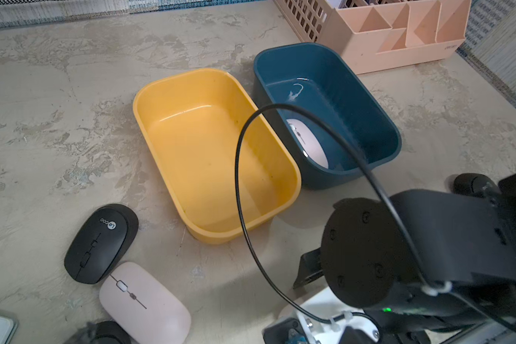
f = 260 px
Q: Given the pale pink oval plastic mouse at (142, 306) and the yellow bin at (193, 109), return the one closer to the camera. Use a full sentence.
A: Of the yellow bin at (193, 109) and the pale pink oval plastic mouse at (142, 306), the one nearer the lens is the pale pink oval plastic mouse.
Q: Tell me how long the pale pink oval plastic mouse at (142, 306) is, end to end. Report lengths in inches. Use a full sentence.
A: Based on the photo, the length of the pale pink oval plastic mouse at (142, 306) is estimated at 4.3 in.
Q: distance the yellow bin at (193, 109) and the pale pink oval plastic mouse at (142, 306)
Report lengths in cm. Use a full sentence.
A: The 3D distance between the yellow bin at (193, 109) and the pale pink oval plastic mouse at (142, 306) comes to 29.5 cm.
